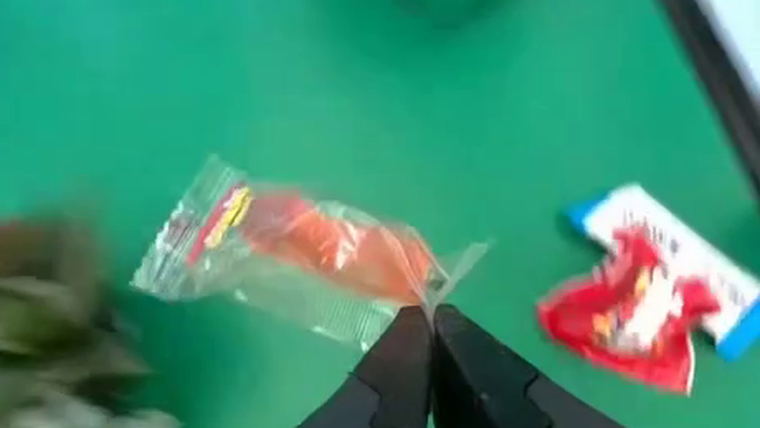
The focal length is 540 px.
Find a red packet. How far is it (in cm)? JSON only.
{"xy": [623, 314], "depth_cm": 19.9}
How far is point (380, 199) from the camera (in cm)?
26.8
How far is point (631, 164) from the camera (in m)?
0.258
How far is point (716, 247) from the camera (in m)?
0.239
